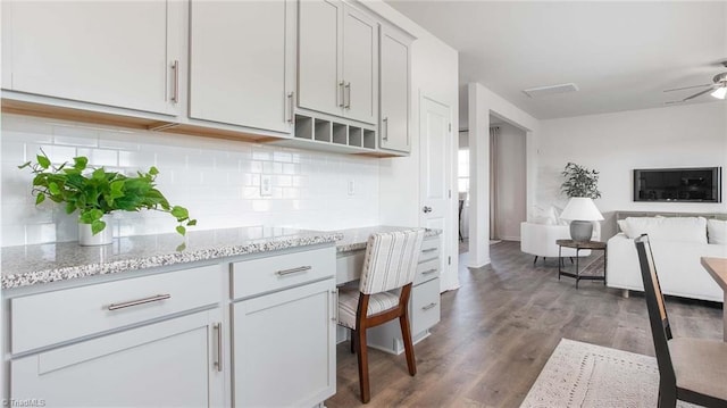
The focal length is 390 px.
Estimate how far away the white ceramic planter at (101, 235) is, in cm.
150.3
